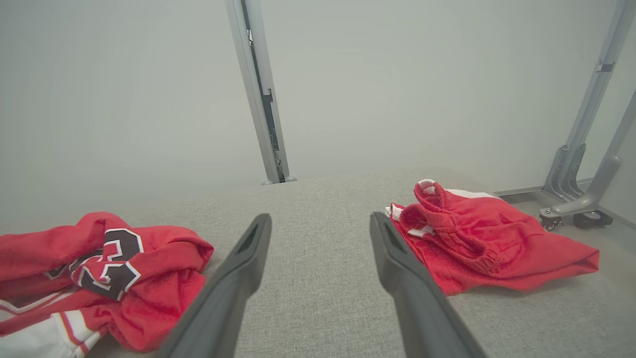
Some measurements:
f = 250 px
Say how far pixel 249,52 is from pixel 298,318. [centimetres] 63.2 cm.
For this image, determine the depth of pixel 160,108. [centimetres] 64.2 cm.
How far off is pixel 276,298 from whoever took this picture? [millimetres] 233 mm.
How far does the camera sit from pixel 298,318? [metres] 0.214 m.
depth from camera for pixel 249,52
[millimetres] 607 mm.
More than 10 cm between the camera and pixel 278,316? Yes.
